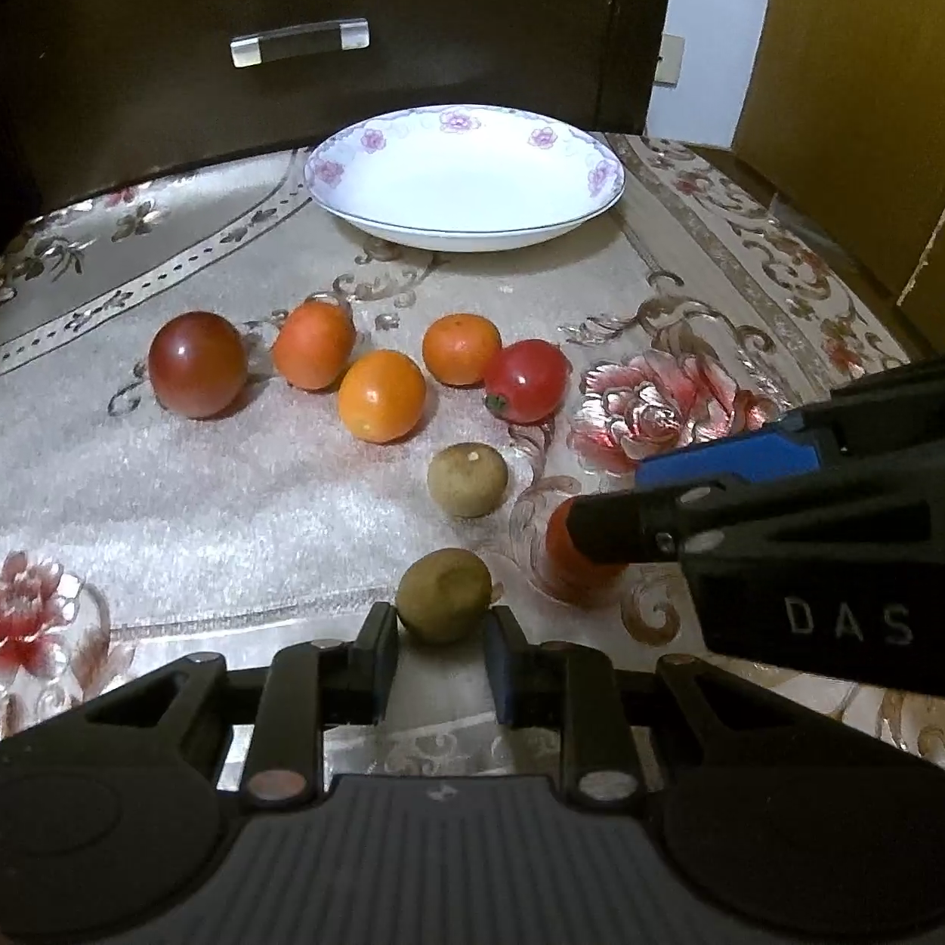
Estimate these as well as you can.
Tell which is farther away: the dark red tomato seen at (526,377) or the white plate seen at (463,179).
the white plate
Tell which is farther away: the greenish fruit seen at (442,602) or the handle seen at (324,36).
the handle
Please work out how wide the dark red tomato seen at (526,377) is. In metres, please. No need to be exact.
~0.03 metres
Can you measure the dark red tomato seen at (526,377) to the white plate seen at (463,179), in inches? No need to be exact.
~7 inches
